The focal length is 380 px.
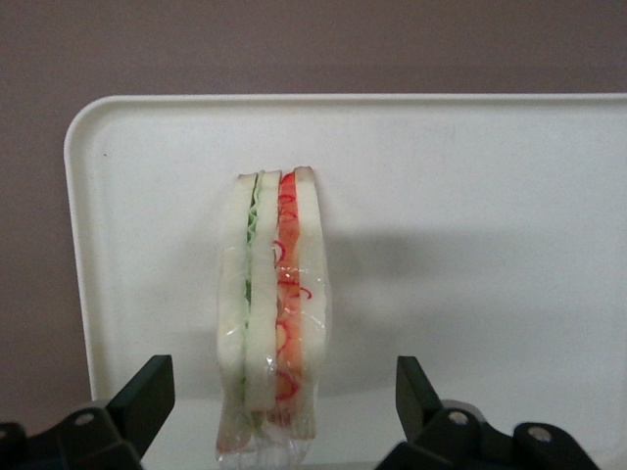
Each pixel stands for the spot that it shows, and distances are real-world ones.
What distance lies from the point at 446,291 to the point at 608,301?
115 mm

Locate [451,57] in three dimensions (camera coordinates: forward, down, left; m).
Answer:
(0.231, -0.112, -0.083)

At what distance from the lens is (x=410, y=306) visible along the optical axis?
253 mm

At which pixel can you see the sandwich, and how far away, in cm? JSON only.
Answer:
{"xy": [275, 313], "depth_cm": 16.5}

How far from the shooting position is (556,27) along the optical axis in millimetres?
232

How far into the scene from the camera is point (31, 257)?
23.8cm

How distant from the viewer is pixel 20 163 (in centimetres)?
22.9

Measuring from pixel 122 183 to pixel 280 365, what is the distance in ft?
0.51

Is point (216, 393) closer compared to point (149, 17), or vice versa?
point (149, 17)

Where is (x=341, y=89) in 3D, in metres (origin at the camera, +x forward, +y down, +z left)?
(0.231, -0.092, -0.015)

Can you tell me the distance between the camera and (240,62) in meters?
0.23

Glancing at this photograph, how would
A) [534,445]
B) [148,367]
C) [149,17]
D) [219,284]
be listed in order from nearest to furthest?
[534,445], [148,367], [219,284], [149,17]

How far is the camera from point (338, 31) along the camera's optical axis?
22.6 cm

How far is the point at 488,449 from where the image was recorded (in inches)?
3.87

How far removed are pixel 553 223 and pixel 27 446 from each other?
28.4 cm

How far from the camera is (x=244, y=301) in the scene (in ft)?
0.55

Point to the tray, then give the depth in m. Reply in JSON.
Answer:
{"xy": [470, 196], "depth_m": 0.244}

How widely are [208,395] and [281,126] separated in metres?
0.18

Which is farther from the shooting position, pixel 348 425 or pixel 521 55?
pixel 348 425
